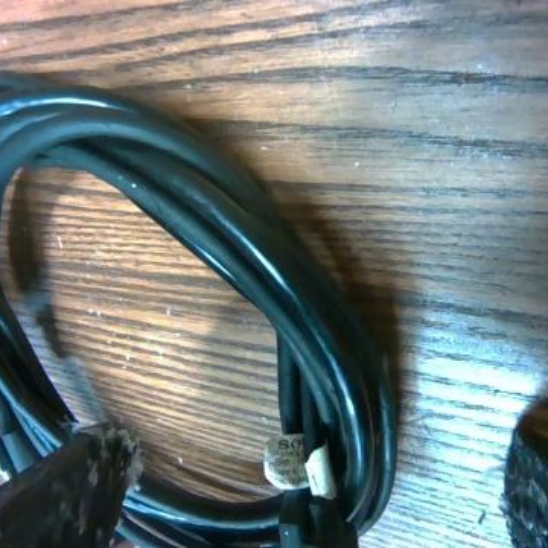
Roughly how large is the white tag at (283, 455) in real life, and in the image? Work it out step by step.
True size ≈ 1.1 cm
Opposite edges: (281, 436), (287, 489)
Size in pixels = √((287 − 281)² + (489 − 436)²) = 53 px
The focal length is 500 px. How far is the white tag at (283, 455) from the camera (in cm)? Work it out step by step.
Distance = focal length × true size ÷ size in pixels = 500 × 1.1 ÷ 53 = 10.4 cm
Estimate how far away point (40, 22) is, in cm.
10.3
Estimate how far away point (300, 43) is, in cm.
8.3
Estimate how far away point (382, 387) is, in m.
0.098
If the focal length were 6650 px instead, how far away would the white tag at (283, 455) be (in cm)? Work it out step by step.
Distance = focal length × true size ÷ size in pixels = 6650 × 1.1 ÷ 53 = 138.0 cm
